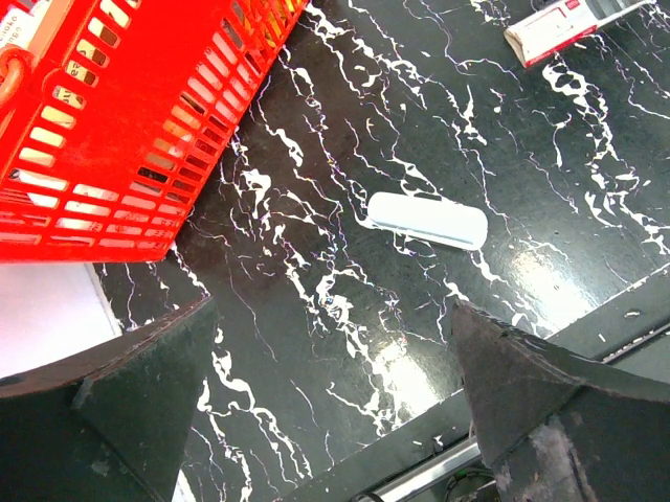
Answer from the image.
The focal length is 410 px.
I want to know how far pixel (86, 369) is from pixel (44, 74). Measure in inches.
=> 9.7 inches or so.
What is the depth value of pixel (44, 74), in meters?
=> I'd say 0.245 meters.
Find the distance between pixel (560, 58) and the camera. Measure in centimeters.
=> That's 37.7 centimeters.
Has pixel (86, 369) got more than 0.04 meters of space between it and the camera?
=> yes
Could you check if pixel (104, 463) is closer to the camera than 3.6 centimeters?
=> no
